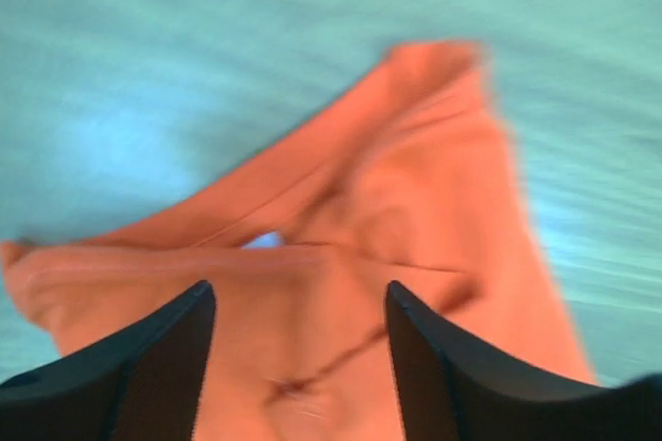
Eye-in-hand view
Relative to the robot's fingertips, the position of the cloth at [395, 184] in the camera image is higher.
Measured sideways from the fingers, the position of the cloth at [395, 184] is 4.0 cm to the right.
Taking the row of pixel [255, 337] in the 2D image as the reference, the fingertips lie above it.
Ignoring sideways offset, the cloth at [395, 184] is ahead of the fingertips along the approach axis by 6.2 cm.
